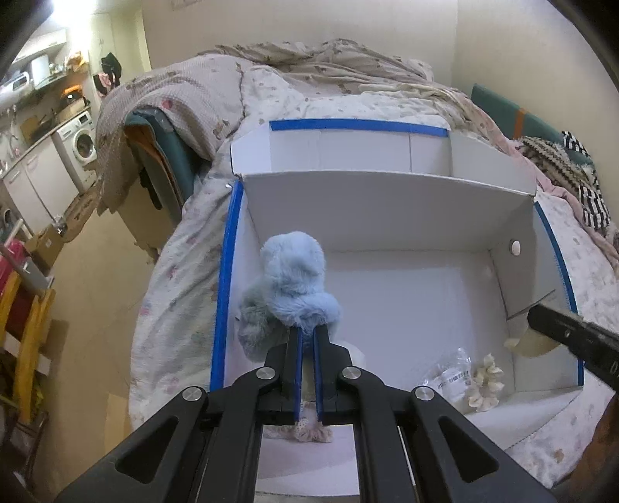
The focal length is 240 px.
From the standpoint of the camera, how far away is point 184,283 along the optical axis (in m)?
0.299

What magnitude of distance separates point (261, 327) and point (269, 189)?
0.418 ft

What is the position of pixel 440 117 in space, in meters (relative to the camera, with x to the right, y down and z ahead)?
(0.531, -0.581, 0.708)

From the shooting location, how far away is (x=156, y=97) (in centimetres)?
30.1

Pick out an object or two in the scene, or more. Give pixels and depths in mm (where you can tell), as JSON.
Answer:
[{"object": "cream scrunchie", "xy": [485, 382], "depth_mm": 187}, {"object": "patterned quilt", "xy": [181, 271], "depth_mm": 311}, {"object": "clear packet", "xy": [450, 377]}, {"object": "fluffy blue plush", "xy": [293, 282], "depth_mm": 112}]

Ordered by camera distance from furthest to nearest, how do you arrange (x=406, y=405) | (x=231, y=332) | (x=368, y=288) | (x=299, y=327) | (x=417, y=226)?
1. (x=368, y=288)
2. (x=417, y=226)
3. (x=231, y=332)
4. (x=299, y=327)
5. (x=406, y=405)

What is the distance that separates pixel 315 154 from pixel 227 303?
0.324 m

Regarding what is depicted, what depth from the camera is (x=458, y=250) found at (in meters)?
0.287

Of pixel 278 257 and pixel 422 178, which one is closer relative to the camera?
pixel 278 257

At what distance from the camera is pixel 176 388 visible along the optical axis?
0.715ft

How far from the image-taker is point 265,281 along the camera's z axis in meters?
0.112

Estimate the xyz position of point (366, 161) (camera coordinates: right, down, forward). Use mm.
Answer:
(104, -180, 384)

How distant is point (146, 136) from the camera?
321 millimetres

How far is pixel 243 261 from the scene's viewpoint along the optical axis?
19.4 centimetres

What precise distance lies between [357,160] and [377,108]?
0.559m

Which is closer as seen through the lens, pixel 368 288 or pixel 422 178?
pixel 422 178

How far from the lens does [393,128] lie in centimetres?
36.6

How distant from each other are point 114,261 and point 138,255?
195mm
